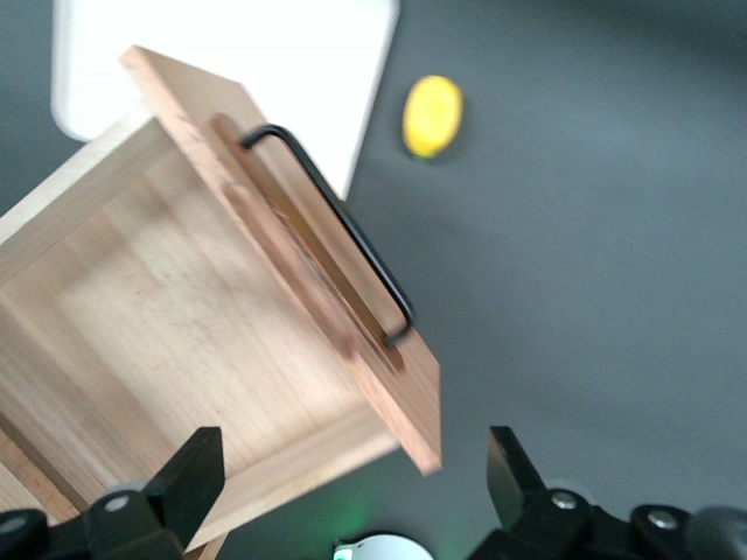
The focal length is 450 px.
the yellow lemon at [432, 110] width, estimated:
6.1 cm
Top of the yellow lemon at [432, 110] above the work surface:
4.0 cm
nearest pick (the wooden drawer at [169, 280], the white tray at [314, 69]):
the wooden drawer
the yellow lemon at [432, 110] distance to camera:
47.3 cm
